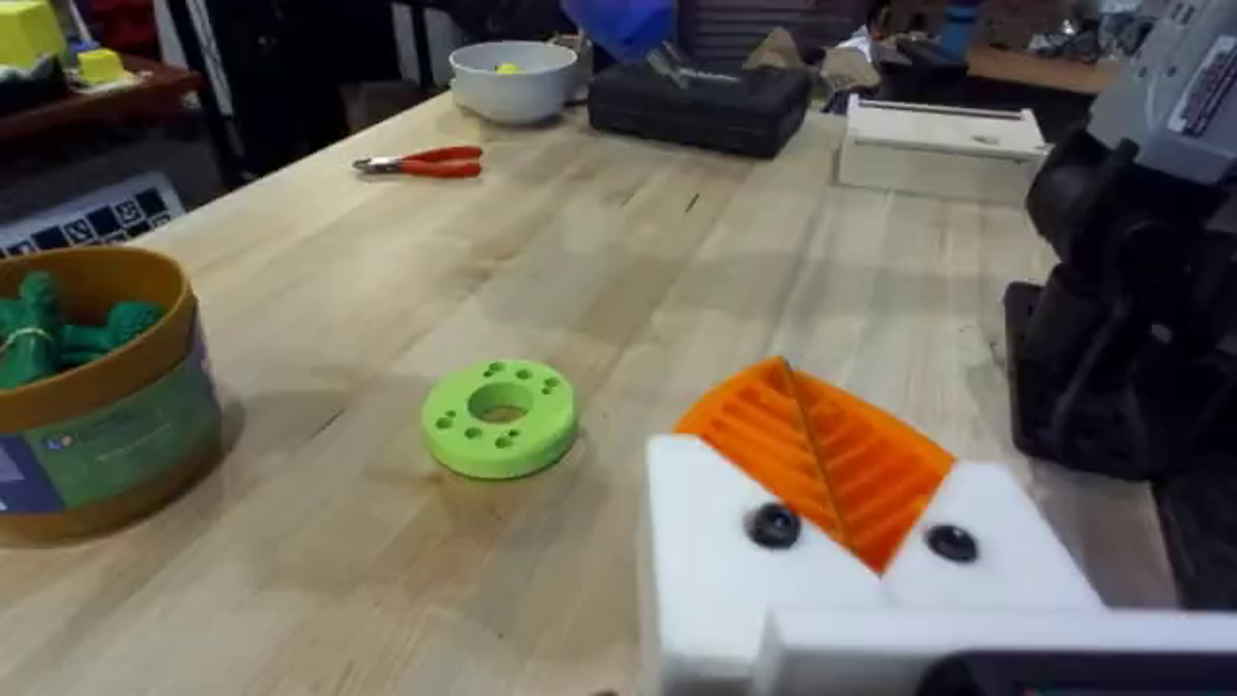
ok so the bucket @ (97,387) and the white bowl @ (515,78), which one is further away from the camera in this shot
white bowl
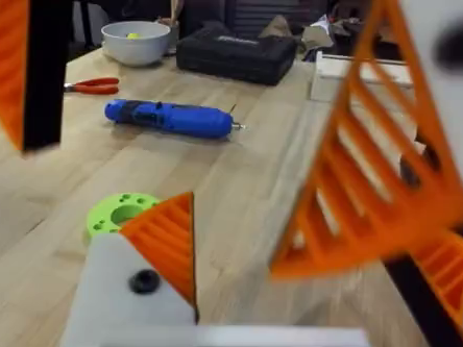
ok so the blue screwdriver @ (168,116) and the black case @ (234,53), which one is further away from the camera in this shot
black case
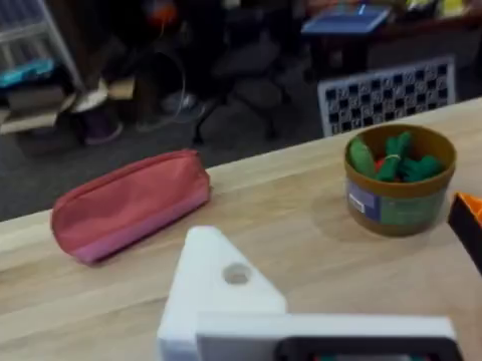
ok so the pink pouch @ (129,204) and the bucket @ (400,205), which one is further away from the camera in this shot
pink pouch
